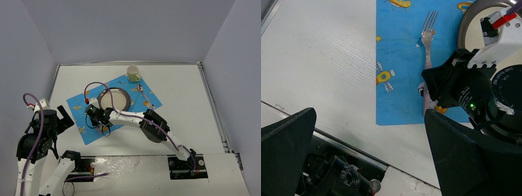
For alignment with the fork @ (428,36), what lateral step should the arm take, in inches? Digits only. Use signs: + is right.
+4.6
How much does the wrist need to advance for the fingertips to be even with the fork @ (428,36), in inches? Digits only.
10.4
